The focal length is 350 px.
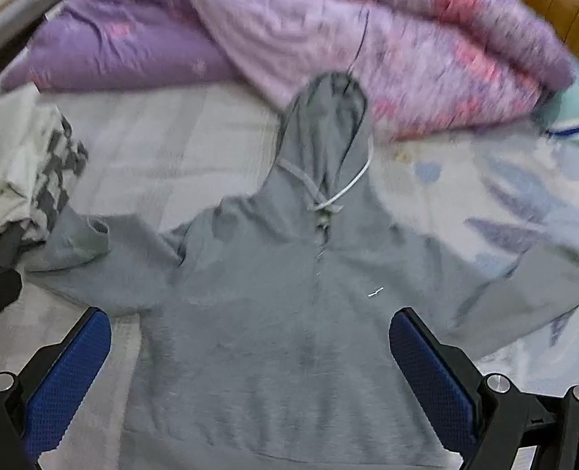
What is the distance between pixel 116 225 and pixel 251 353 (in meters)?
0.307

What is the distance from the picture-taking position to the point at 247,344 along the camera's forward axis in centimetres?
45.9

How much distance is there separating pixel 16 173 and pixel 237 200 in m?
0.392

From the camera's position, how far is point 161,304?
0.482m

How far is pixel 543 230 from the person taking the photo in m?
0.578

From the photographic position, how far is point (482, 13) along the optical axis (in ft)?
1.926

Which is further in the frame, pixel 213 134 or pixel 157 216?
pixel 213 134

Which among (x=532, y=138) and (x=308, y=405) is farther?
(x=532, y=138)

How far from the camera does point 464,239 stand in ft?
1.847

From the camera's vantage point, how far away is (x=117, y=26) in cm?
80.7

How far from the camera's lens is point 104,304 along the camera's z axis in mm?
472

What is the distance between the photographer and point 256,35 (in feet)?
2.302

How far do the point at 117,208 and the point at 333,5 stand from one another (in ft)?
2.339

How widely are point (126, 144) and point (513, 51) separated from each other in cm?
92.4

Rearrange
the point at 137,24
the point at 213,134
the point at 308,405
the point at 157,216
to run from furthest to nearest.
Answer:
1. the point at 137,24
2. the point at 213,134
3. the point at 157,216
4. the point at 308,405

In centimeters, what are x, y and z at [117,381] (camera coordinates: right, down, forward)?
(-23.8, 21.4, 41.6)

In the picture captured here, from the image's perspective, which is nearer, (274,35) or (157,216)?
(157,216)

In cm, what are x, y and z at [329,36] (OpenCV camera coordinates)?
(10.5, -46.1, 70.7)

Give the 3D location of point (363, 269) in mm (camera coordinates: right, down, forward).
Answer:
(115, 54, 524)

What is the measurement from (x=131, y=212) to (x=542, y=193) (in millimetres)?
870

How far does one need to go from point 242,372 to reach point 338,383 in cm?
12.9

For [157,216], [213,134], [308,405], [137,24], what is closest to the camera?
[308,405]

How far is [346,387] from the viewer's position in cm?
42.2
